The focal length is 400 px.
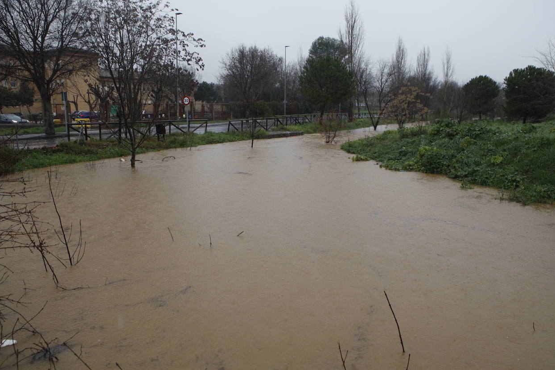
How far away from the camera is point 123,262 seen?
4607 millimetres

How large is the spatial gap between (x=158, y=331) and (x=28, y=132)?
67.8 feet

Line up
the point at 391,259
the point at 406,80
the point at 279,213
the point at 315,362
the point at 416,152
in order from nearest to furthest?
the point at 315,362, the point at 391,259, the point at 279,213, the point at 416,152, the point at 406,80

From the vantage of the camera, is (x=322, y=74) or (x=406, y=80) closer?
(x=322, y=74)

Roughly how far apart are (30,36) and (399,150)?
16.7 metres

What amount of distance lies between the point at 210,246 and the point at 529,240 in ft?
13.9

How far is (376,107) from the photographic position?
5628 cm

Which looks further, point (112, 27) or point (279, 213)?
point (112, 27)

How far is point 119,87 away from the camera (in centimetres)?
1114

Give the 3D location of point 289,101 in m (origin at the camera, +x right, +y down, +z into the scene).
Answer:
(1.14, -8.19, 39.59)

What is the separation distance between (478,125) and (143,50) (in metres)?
10.9

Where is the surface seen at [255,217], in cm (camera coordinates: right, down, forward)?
(-35, 52, 640)

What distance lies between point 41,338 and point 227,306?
4.91 feet

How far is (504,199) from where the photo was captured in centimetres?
756

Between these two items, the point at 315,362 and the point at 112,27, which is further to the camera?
the point at 112,27

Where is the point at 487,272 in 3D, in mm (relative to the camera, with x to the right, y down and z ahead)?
(2307, 961, 4402)

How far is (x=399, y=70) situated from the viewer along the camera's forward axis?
36564mm

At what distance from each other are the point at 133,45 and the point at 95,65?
8573 millimetres

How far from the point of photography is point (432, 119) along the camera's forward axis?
2414cm

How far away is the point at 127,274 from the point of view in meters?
4.28

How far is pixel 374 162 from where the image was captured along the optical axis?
40.6 feet

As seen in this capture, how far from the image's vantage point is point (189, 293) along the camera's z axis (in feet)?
12.8

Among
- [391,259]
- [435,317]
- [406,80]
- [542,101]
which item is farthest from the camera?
[406,80]
